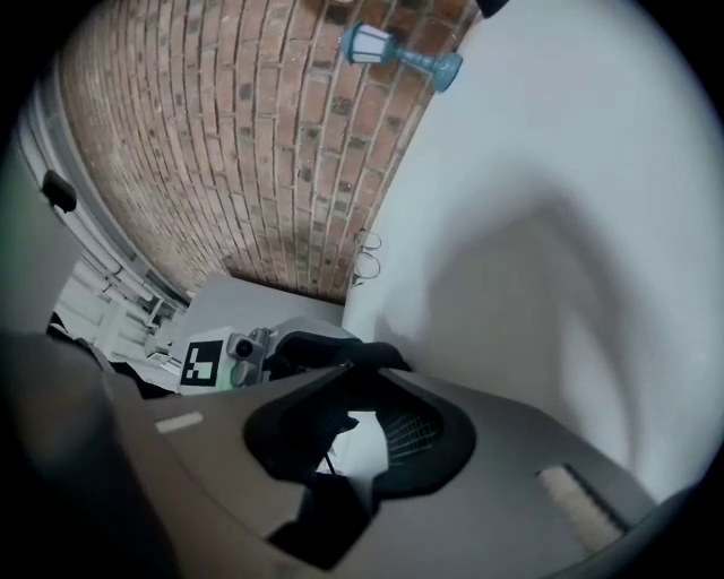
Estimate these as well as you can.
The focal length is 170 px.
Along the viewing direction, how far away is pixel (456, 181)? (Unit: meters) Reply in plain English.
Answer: The depth of pixel (456, 181) is 0.132 meters.
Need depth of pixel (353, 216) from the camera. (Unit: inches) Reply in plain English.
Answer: The camera is separated from pixel (353, 216) by 20.4 inches.
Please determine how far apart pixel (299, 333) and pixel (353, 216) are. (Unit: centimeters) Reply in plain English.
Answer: The 3D distance between pixel (299, 333) and pixel (353, 216) comes to 43.7 centimeters.
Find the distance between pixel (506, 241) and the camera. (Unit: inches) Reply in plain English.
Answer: In camera coordinates, pixel (506, 241) has a depth of 3.0 inches.
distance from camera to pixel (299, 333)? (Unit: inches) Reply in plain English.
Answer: The camera is separated from pixel (299, 333) by 6.7 inches.
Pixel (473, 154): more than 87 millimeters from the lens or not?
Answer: Yes
